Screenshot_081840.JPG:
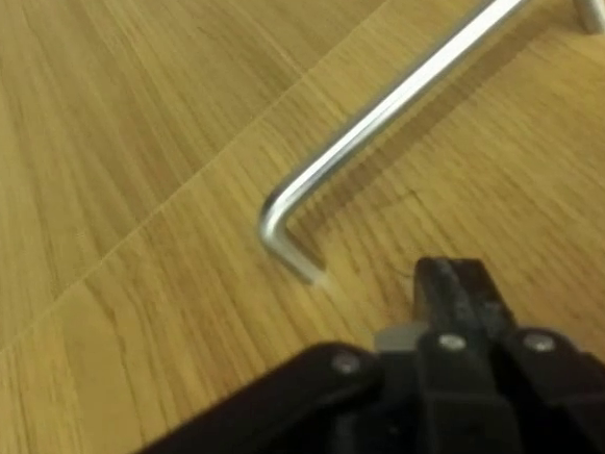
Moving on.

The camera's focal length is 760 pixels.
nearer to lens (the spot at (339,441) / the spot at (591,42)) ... spot at (339,441)
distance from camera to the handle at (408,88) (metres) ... 0.217
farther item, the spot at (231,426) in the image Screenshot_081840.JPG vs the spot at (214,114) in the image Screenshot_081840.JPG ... spot at (214,114) in the image Screenshot_081840.JPG
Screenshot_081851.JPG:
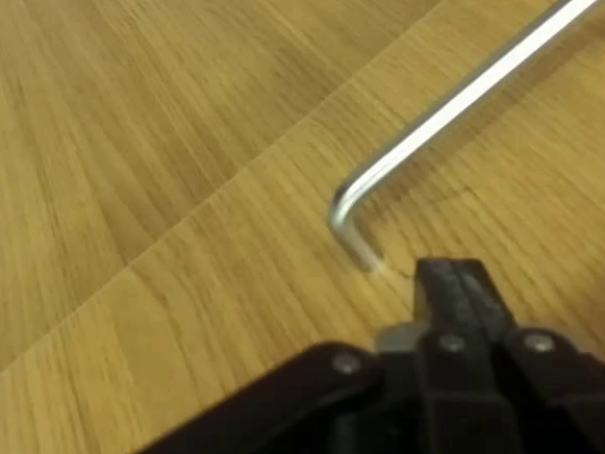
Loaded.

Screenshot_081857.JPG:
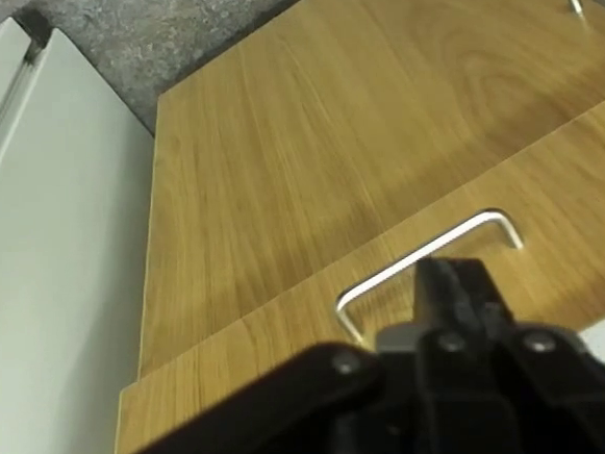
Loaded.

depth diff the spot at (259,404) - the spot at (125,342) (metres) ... -0.601
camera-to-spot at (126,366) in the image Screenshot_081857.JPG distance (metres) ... 0.687
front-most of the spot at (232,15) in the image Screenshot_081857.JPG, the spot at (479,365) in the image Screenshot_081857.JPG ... spot at (479,365) in the image Screenshot_081857.JPG
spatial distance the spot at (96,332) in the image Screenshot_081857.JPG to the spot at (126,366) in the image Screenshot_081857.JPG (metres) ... 0.042
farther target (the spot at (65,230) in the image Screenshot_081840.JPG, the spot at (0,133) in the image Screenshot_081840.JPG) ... spot at (0,133) in the image Screenshot_081840.JPG
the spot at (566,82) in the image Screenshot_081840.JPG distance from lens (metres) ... 0.220
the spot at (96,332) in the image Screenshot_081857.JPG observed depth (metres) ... 0.675
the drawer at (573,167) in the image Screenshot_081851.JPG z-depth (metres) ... 0.213
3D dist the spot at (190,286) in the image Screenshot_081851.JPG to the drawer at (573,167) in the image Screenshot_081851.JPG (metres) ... 0.137
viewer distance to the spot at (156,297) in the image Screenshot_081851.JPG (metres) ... 0.281
